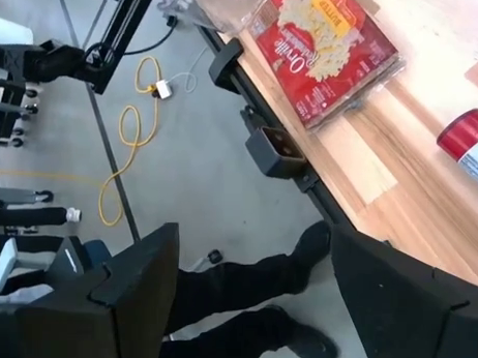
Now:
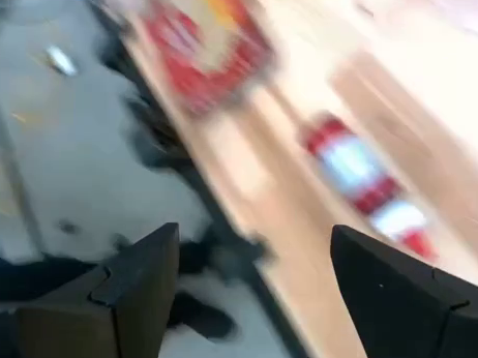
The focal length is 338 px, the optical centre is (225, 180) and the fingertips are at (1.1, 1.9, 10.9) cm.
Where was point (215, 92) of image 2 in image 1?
[332, 98]
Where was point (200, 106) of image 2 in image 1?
[315, 113]
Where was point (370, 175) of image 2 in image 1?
out of view
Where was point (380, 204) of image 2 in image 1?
out of view
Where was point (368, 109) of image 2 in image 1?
out of view
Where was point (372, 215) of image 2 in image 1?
out of view
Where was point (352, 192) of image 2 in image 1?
out of view
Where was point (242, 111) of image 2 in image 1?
[364, 116]
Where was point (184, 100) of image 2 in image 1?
[298, 110]
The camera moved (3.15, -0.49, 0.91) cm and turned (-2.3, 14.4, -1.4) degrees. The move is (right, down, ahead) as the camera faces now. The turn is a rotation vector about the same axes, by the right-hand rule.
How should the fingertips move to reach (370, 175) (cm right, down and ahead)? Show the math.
In image 1: out of view, so can't triangulate
Depth ≈ 23.3 cm
Right of the camera = (x - centre x) * depth / focal length = (370 - 225) * 23.3 / 338 = 10.0 cm
Down from the camera = (y - centre y) * depth / focal length = (175 - 180) * 23.3 / 338 = -0.3 cm
From the fingertips = (right, down, depth) - fingertips = (10.0, -0.3, 23.3) - (1.1, 1.9, 10.9) = (8.9, -2.2, 12.4) cm
Between the fingers? no
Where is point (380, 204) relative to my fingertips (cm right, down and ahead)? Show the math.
In image 1: out of view, so can't triangulate
Depth ≈ 23.0 cm
Right of the camera = (x - centre x) * depth / focal length = (380 - 225) * 23.0 / 338 = 10.5 cm
Down from the camera = (y - centre y) * depth / focal length = (204 - 180) * 23.0 / 338 = 1.6 cm
From the fingertips = (right, down, depth) - fingertips = (10.5, 1.6, 23.0) - (1.1, 1.9, 10.9) = (9.4, -0.3, 12.1) cm
Between the fingers? no
